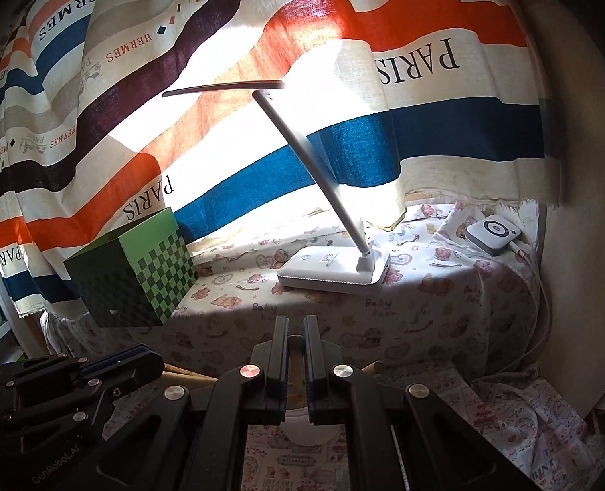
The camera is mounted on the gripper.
Operator: Find the distance between pixel (262,103) and the camera.
A. 10.0 cm
B. 23.6 cm
C. 15.4 cm
D. 36.2 cm
Robot: B.
Operator: Depth to pixel (272,99), please.
A. 7.9 cm
B. 13.7 cm
C. 23.6 cm
D. 4.6 cm
Robot: C.
Operator: Distance, pixel (365,224) to pixel (352,255)?
A. 3.8 cm
B. 5.4 cm
Robot: B.
Operator: Nearer to camera: pixel (148,359), or pixel (365,224)?
A. pixel (365,224)
B. pixel (148,359)
Robot: B.
Operator: Along the viewing direction, how far away is pixel (352,255)?
A. 86.3 cm
B. 29.6 cm
C. 50.5 cm
D. 147.3 cm
Robot: B.
Operator: Estimate the camera's range to pixel (280,439).
A. 38.3 cm
B. 23.6 cm
Robot: B.
